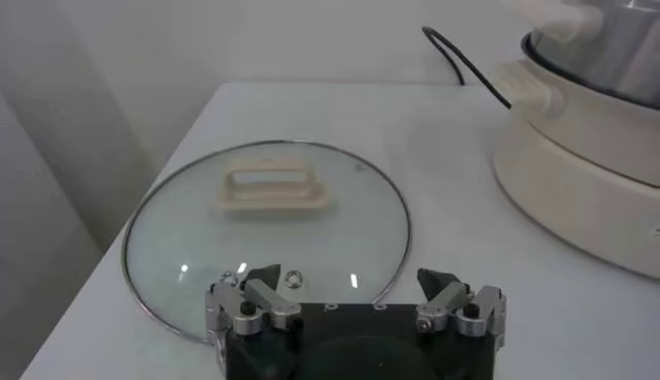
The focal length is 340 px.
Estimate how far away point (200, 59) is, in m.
0.608
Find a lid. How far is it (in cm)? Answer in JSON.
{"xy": [287, 203], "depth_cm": 32.5}
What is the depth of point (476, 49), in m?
0.605
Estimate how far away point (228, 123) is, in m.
0.507
